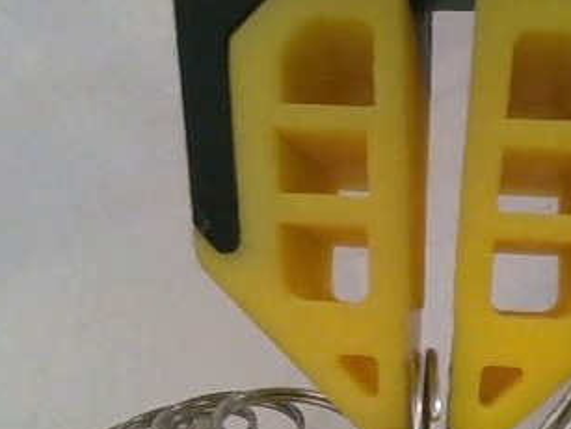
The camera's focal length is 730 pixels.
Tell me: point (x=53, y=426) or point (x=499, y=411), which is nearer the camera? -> point (x=499, y=411)
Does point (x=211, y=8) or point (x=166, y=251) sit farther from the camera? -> point (x=166, y=251)
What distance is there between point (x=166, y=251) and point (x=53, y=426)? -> 3 inches
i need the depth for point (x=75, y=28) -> 17 inches
